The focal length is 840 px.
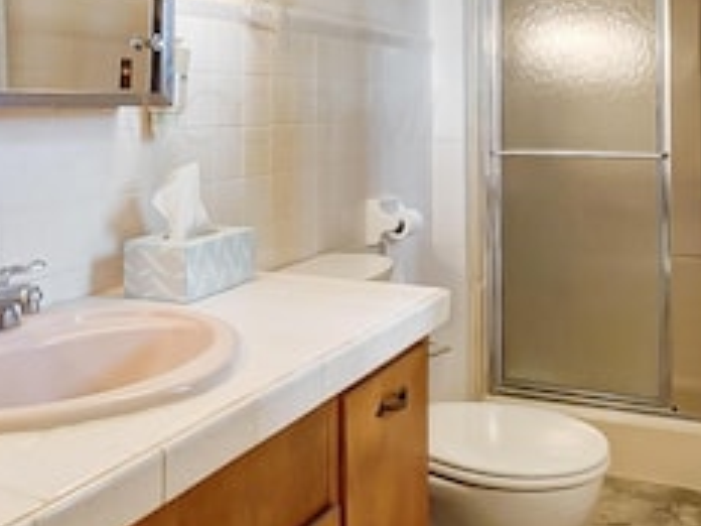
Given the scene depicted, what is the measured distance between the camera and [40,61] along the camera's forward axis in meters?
1.25

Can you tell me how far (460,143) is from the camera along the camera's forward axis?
9.30 ft

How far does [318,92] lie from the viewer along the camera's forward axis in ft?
6.84

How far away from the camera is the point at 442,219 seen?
9.44 feet

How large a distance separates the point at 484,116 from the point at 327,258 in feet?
3.79

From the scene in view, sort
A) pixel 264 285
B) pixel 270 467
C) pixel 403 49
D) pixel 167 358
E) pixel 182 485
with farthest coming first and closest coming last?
pixel 403 49, pixel 264 285, pixel 167 358, pixel 270 467, pixel 182 485

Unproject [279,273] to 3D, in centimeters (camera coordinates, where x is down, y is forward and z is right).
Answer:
(1, 176, -15)

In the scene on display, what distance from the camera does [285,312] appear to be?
4.50 ft

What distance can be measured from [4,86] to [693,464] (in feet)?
7.81

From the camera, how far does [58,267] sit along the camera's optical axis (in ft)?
4.47

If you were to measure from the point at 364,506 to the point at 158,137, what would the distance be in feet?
2.42

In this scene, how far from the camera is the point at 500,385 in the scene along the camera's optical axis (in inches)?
124

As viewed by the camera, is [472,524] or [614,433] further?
[614,433]

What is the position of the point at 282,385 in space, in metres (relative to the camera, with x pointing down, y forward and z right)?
(0.14, 1.04, -0.08)

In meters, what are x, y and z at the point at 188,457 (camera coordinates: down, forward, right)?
(0.18, 0.87, -0.16)

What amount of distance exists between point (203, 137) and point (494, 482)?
2.87 feet

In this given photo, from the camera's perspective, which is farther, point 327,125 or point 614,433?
point 614,433

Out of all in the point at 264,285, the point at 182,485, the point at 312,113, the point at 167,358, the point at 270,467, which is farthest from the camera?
the point at 312,113

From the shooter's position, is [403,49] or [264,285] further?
[403,49]

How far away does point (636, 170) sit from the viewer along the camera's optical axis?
292 centimetres

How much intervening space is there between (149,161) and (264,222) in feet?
1.34

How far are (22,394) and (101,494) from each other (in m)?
0.46

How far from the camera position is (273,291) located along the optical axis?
1.52 meters
